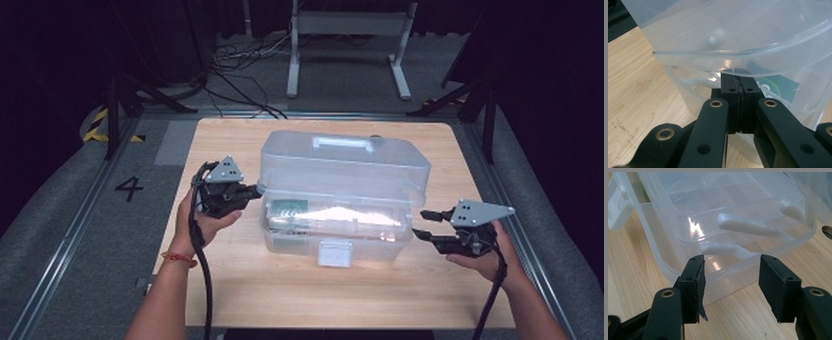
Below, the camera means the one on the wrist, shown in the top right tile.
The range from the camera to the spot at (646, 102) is 27.3 cm.
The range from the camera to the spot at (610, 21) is 158.4 cm.
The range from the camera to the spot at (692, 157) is 4.8 cm.
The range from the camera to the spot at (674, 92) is 28.3 cm.
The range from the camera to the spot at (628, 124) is 24.9 cm.
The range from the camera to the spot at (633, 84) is 29.7 cm.
